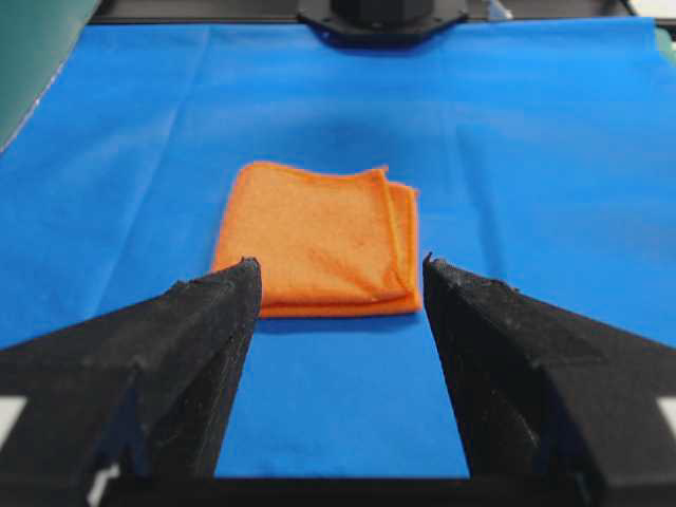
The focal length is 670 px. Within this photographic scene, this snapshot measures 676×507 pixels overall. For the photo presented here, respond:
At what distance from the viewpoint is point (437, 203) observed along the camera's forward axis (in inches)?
21.64

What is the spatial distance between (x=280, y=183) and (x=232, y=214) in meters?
0.049

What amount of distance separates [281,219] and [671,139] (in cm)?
36.9

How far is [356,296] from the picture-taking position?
1.499 feet

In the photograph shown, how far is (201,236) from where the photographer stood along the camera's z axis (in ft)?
1.742

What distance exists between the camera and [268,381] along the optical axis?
42.8 cm

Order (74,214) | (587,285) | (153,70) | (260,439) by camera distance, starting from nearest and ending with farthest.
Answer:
(260,439) < (587,285) < (74,214) < (153,70)

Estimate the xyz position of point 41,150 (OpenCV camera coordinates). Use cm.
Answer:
(-26.7, -9.3, 62.9)

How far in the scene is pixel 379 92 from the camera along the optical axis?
687 millimetres

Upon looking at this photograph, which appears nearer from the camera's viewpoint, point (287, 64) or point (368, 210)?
point (368, 210)

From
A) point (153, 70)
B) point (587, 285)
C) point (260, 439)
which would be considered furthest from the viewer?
point (153, 70)

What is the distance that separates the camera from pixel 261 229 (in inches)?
19.91

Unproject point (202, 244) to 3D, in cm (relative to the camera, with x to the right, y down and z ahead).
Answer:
(-9.6, -0.4, 52.3)

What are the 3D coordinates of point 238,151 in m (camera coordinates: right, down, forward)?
(-0.081, -0.090, 0.617)

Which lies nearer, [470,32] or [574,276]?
[574,276]

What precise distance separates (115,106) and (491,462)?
0.638 m

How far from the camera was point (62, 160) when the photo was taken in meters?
0.617

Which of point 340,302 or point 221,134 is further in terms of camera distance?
point 221,134

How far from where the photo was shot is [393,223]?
50.2 cm

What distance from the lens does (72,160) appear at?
61.6 centimetres

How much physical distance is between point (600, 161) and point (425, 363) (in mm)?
278

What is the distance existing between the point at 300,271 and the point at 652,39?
534 millimetres

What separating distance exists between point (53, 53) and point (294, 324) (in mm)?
492
